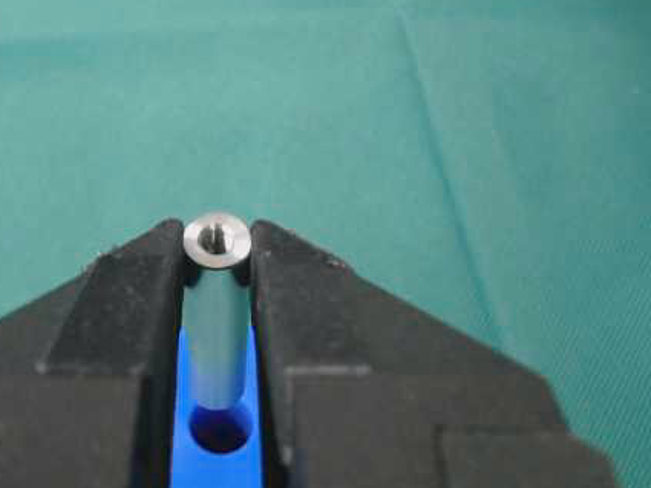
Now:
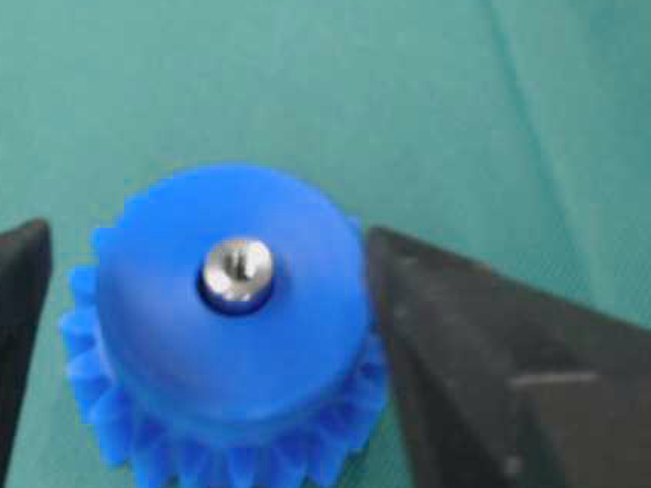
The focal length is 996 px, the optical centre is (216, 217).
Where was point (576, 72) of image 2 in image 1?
[515, 226]
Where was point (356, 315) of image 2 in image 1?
hidden
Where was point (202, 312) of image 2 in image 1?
[195, 446]
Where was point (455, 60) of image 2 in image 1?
[412, 216]
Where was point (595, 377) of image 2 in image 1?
on the gripper
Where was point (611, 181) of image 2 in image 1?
[545, 322]
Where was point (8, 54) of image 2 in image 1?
[31, 212]
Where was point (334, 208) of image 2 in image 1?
hidden
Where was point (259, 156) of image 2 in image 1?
hidden
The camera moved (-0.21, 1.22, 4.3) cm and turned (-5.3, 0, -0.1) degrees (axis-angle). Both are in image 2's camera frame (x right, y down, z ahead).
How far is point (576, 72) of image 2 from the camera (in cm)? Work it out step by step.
In image 1: (515, 226)
Lens distortion: small
With the camera's turn undone = (515, 226) rotated by (5.3, 0, 0.1) degrees = (516, 134)
Parallax in y = 134 - 72 = 62 px
Pixels from centre = 134 - 217 = -83 px
Depth = (focal length * move down - pixels from centre * move ahead) / parallax = (996 * 1.22 - (-83) * 4.3) / 62 = (1215.12 - (-356.9)) / 62 = 1572.02 / 62 = 25.4 cm
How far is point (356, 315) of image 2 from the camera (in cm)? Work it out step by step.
In image 1: hidden, so can't triangulate
Depth by eye: about 17.2 cm
